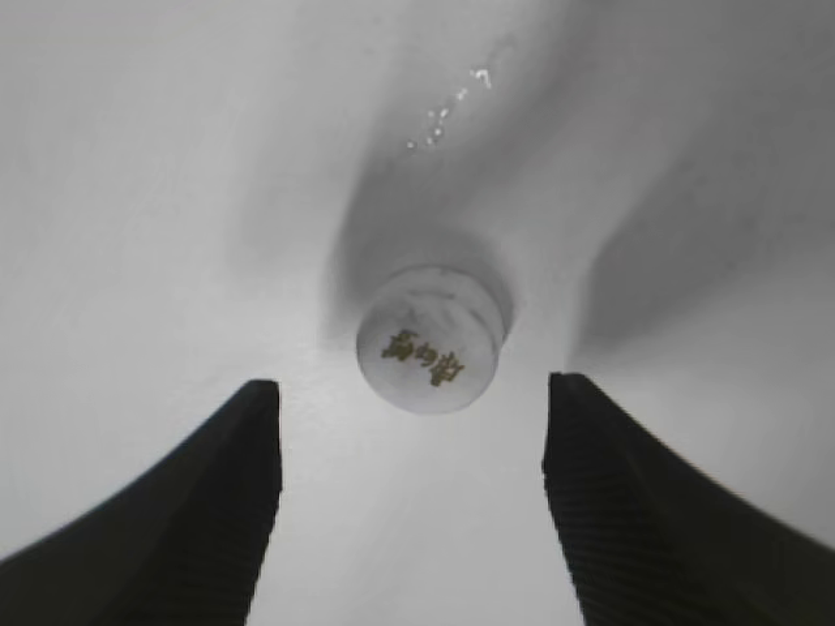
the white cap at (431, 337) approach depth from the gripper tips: 0.9 cm.
